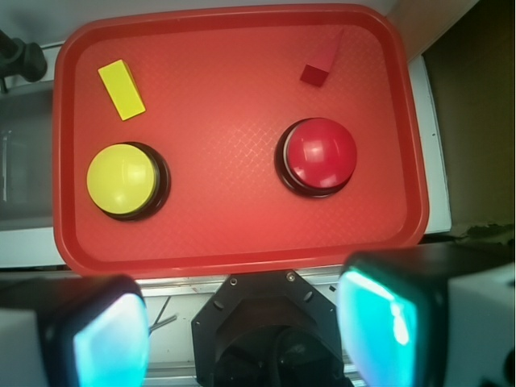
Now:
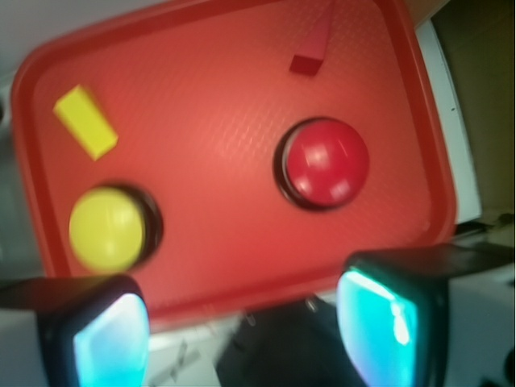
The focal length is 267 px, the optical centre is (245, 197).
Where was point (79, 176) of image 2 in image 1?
[104, 135]
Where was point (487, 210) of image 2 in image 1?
[456, 225]
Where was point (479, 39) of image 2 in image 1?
[459, 74]
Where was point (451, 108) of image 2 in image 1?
[432, 133]
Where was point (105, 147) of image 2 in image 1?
[133, 113]
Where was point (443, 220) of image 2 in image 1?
[416, 226]
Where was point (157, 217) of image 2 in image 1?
[167, 178]
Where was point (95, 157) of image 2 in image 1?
[123, 118]
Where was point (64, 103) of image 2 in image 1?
[104, 72]
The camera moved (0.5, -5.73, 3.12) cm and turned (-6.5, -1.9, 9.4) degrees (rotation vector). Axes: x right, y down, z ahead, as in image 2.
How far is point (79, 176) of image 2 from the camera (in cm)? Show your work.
Match in image 1: (104, 135)
Lens distortion: small
With the camera's turn undone = (104, 135) rotated by (6.5, 1.9, -9.4) degrees = (101, 127)
Parallax in y = 127 - 176 = -49 px
Pixels from centre = 127 - 197 = -70 px
Depth = (focal length * move down - pixels from centre * move ahead) / parallax = (267 * (-5.73) - (-70) * 3.12) / (-49) = (-1529.91 - (-218.4)) / (-49) = -1311.51 / (-49) = 26.8 cm
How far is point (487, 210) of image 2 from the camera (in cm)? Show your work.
Match in image 1: (456, 225)
Lens distortion: too large to triangulate
Estimated depth ~ 25.9 cm
